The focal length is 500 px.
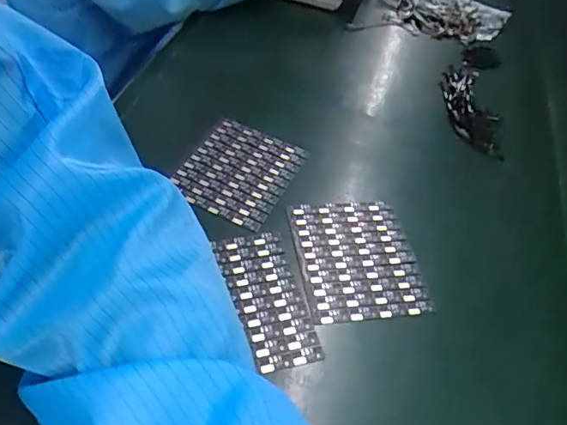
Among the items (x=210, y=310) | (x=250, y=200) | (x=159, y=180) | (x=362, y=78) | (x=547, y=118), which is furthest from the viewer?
(x=547, y=118)

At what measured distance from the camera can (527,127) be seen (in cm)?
56.0

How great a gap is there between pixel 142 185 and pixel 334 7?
0.461 meters

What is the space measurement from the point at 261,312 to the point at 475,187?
252 mm

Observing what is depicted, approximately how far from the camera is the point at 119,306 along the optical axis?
9.11 inches

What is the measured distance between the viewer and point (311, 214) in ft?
1.250

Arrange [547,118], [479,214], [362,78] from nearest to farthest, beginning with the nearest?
[479,214]
[362,78]
[547,118]

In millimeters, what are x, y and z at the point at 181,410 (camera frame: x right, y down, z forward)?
(-42, 81, 205)

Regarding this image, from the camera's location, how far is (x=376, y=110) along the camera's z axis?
507mm

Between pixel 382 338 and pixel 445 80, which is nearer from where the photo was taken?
pixel 382 338

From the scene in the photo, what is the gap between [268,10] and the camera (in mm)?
700

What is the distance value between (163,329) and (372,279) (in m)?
0.165

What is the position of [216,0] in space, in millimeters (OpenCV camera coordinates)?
(-70, -222, 529)

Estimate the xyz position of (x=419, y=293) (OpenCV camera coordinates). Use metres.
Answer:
(0.092, 0.055, 0.344)

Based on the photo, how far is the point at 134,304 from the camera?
0.763ft

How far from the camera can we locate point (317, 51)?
64.7cm

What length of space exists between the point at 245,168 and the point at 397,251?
5.38 inches

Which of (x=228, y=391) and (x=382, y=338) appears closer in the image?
(x=228, y=391)

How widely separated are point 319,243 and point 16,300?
0.646ft

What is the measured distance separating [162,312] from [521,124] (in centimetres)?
45.8

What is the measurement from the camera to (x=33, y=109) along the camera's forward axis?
0.245 metres

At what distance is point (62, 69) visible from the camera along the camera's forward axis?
0.282 meters

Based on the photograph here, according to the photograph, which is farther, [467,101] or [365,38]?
[365,38]
